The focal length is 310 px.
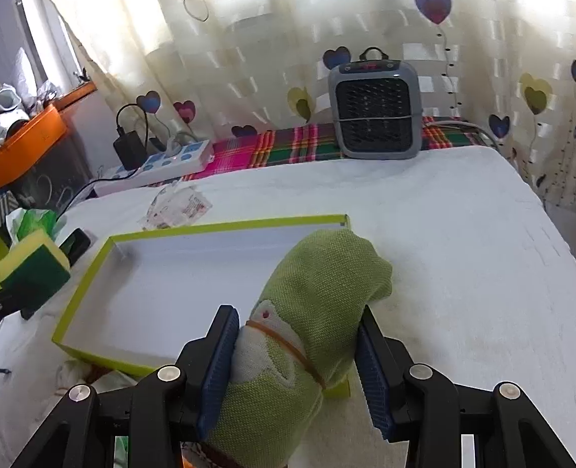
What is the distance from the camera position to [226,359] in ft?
0.30

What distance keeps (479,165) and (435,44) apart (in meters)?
0.22

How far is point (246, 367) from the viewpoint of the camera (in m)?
0.09

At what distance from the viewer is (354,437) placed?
0.509 feet

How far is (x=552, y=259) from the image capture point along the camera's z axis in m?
0.20

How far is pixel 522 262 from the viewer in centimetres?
21.0

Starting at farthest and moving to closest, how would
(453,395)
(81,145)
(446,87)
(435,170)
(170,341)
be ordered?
(81,145) → (446,87) → (435,170) → (170,341) → (453,395)

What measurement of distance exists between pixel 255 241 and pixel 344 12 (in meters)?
0.34

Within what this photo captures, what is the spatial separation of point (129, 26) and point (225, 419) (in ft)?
1.88

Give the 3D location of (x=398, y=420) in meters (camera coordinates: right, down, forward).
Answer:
(0.027, 0.045, 0.062)

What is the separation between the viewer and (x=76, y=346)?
0.756 feet

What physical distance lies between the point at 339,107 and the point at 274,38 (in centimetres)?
18.1

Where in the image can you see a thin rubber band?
(288, 346)

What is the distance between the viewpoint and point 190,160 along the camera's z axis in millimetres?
470

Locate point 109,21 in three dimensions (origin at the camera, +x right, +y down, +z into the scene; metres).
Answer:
(-0.302, -0.358, 0.367)

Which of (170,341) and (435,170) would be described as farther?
(435,170)

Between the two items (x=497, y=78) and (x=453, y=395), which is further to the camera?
(x=497, y=78)

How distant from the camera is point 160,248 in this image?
310 millimetres
